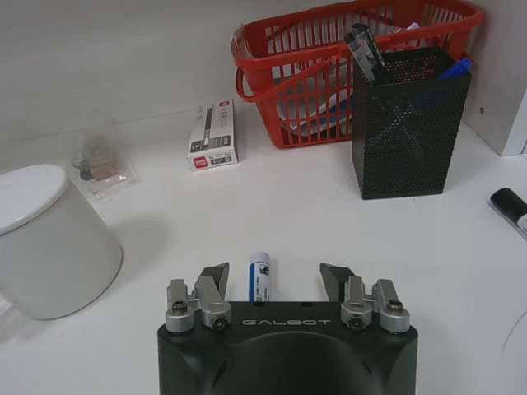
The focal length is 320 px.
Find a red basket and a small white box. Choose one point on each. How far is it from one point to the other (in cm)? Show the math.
Red basket: pixel (329, 58), depth ≈ 29.7 cm
Small white box: pixel (214, 137), depth ≈ 40.0 cm
Offset across the image ≈ 13.3 cm
Depth offset = 40.0 - 29.7 = 10.3 cm
Total distance = sqrt(offset across the image^2 + depth offset^2) = sqrt(13.3^2 + 10.3^2) = 16.8 cm
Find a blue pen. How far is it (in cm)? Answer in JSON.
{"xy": [456, 68], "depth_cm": 22.5}
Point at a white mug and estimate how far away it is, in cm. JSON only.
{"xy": [48, 240], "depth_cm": 22.4}
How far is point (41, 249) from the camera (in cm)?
22.3
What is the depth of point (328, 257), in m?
0.26
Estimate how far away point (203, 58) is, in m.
0.47
